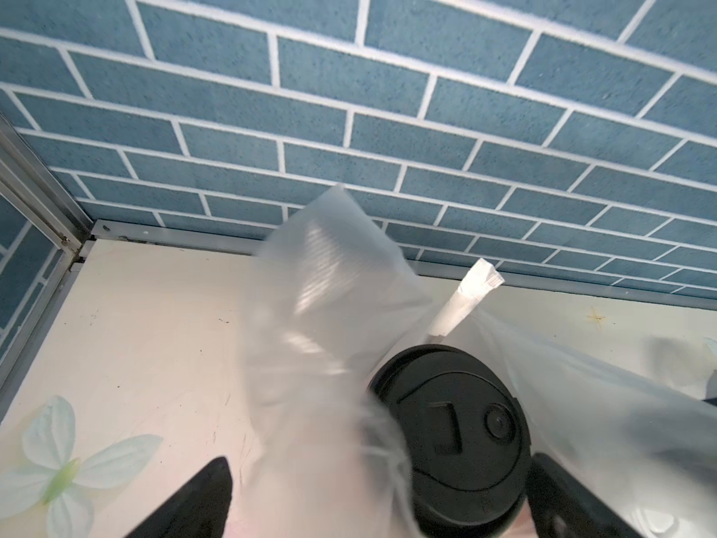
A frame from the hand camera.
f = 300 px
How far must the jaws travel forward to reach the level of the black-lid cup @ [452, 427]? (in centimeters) The forward offset of the black-lid cup @ [452, 427] from the gripper's fingertips along the gripper's pointing direction is 3.7 cm.
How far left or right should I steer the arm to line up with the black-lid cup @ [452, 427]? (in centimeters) For the fingers to line up with the black-lid cup @ [452, 427], the hand should shift 3.5 cm right.
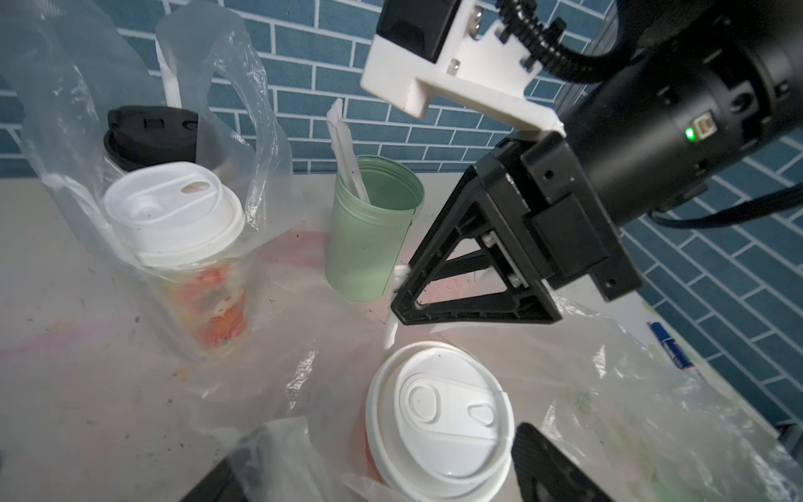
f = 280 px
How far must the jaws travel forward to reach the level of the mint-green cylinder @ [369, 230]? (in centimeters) The forward offset of the mint-green cylinder @ [369, 230] from the gripper's fingertips along the gripper's pointing direction is 24.3 cm.
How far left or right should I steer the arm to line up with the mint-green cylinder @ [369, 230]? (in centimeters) For the fingers to line up with the mint-green cylinder @ [369, 230], the hand should shift 2.6 cm left.
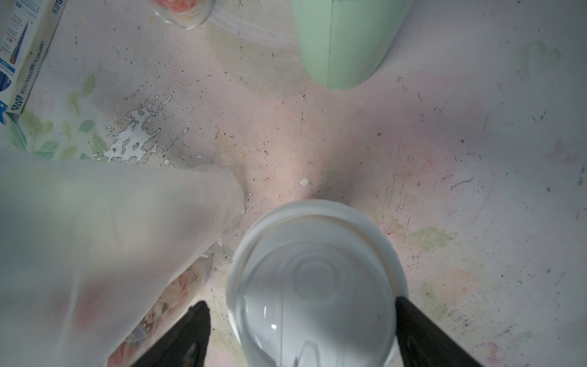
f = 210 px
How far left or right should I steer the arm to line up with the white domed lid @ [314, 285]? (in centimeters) For the fingers to line up with the white domed lid @ [314, 285], the hand should shift 0.7 cm right.
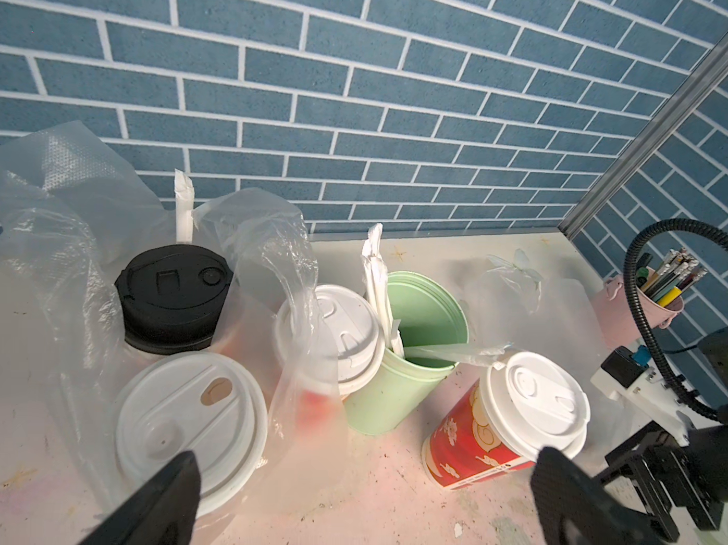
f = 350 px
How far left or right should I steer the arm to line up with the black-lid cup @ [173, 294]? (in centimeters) For the fingers to line up with the black-lid cup @ [173, 294], the hand should shift 13.5 cm left.
